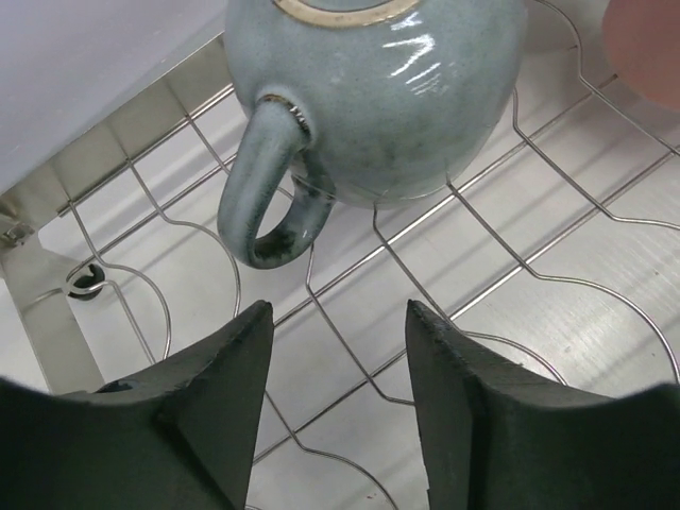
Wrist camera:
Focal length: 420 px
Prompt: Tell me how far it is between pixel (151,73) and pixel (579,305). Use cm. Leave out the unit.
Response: 32

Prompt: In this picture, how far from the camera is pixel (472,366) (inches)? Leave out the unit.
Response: 3

